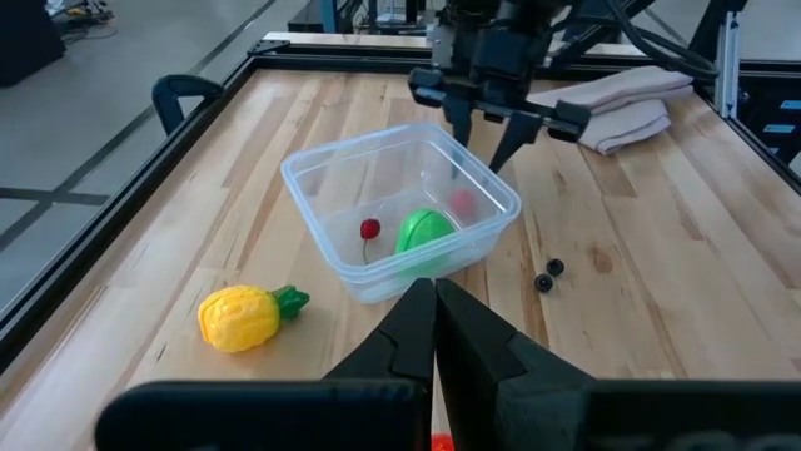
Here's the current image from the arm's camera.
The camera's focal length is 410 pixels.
fingertips to the tiny red cherry @ (371,226) ... 11.1 inches
in-plane offset from the tool axis to the yellow fruit @ (243,311) ... 4.9 inches to the left, then 3.9 inches down
the yellow fruit @ (243,311) forward separation from the jaw tips along the gripper's pointing direction ... 6.1 inches
